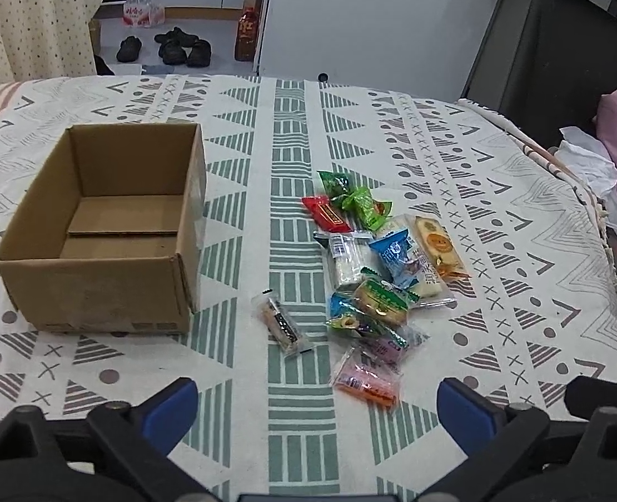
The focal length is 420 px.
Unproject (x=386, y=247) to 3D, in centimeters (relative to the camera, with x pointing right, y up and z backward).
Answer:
(7.6, 0.3, -40.3)

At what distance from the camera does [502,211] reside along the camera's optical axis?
55.1cm

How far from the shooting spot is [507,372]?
14.24 inches

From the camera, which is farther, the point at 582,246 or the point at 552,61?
the point at 552,61

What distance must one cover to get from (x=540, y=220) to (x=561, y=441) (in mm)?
555

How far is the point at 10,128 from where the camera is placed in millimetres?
552

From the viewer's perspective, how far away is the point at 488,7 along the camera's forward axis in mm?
1416

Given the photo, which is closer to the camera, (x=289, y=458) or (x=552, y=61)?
(x=289, y=458)

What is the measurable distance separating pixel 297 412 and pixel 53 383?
0.687 ft

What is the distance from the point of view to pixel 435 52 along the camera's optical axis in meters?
1.59

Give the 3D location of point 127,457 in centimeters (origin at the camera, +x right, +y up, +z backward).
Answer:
(-3.6, -3.9, -6.8)

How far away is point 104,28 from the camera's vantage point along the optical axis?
2150mm

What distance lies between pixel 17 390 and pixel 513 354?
470 mm

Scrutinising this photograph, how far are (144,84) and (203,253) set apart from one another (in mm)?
468

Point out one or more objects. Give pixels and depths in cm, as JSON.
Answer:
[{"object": "box", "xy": [100, 269], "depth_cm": 25.9}, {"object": "blue packet", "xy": [392, 250], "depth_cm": 38.8}, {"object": "patterned bedspread", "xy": [517, 225], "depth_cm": 53.4}, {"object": "snacks", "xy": [372, 275], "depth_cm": 37.8}, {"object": "pink-orange packet", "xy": [369, 380], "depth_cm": 32.1}]

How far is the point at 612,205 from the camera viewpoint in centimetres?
66.9

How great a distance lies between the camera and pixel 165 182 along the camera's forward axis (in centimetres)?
44.0

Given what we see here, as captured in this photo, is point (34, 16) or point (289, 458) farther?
point (34, 16)
